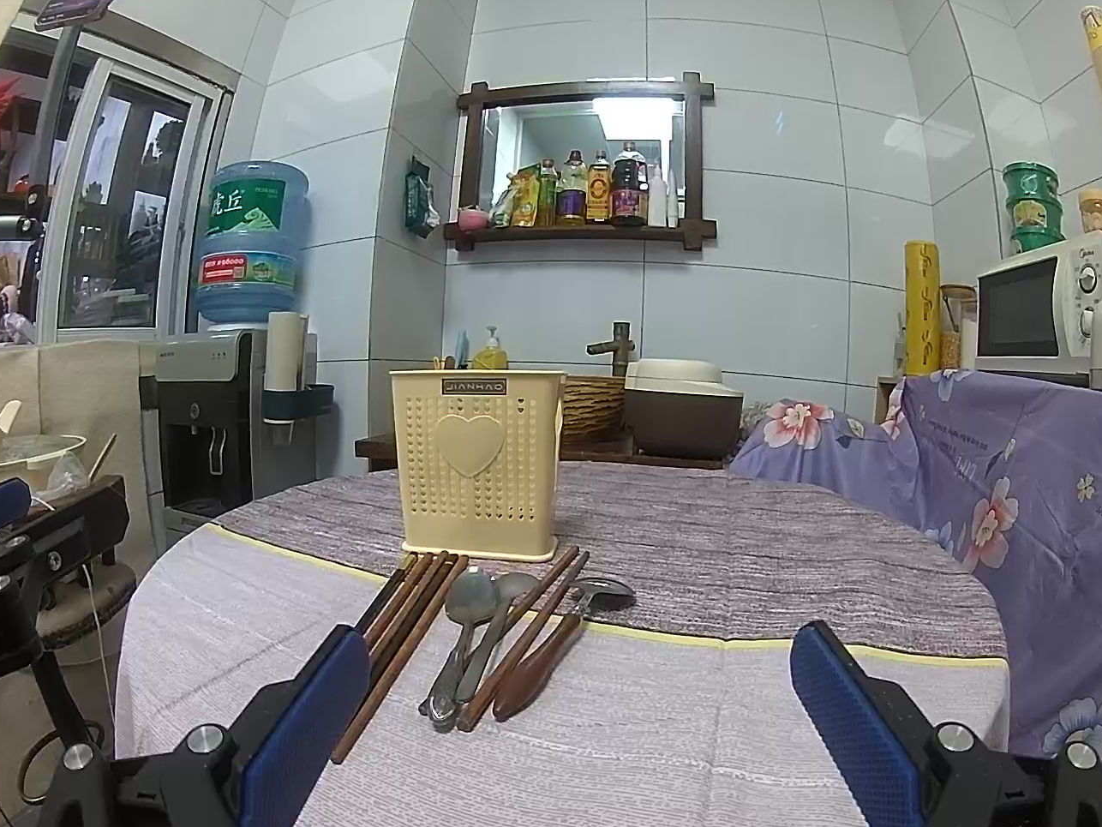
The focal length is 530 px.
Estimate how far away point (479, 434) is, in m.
0.41
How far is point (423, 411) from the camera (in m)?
0.41
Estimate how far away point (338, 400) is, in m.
1.17
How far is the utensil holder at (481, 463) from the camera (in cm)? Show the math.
Actual size: about 13.3 cm
Edge pixels: (398, 465), (556, 465)
Size in pixels = 556 - 398 = 158 px
Distance = focal length * actual size / size in pixels = 530 * 13.3 / 158 = 44.6 cm
